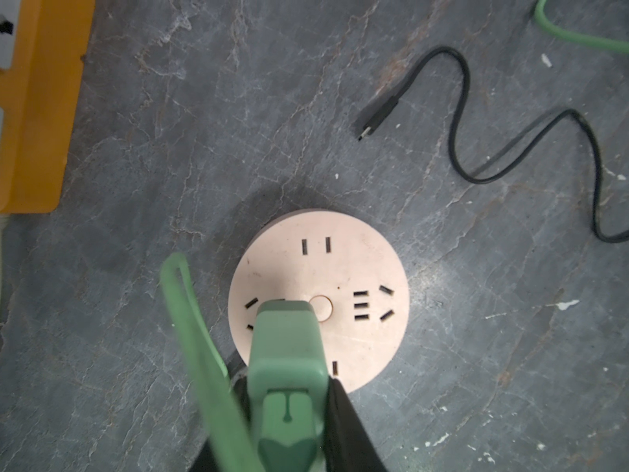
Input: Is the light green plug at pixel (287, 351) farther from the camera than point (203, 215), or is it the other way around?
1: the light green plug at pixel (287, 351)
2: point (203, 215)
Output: 2
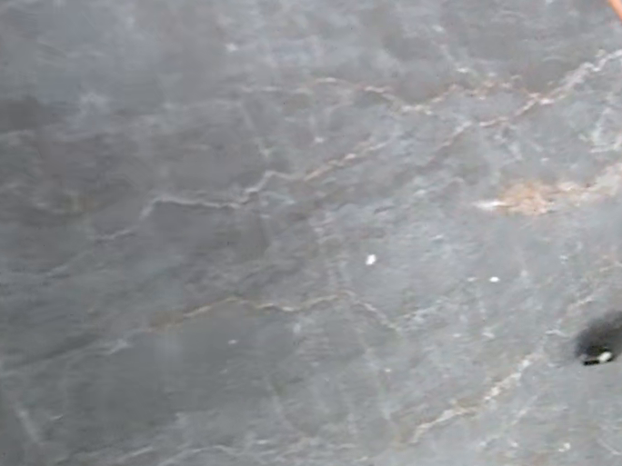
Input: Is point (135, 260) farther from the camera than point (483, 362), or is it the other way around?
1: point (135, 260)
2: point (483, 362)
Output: 2
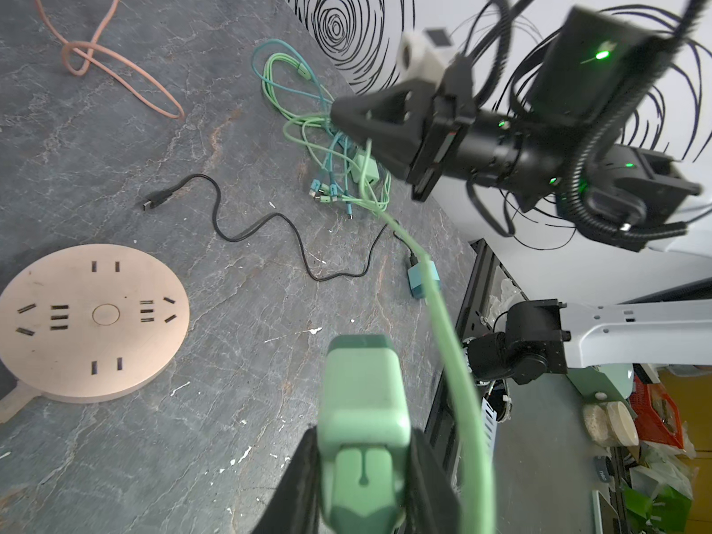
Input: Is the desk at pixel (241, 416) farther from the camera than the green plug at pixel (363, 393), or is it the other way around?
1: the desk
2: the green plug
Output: 1
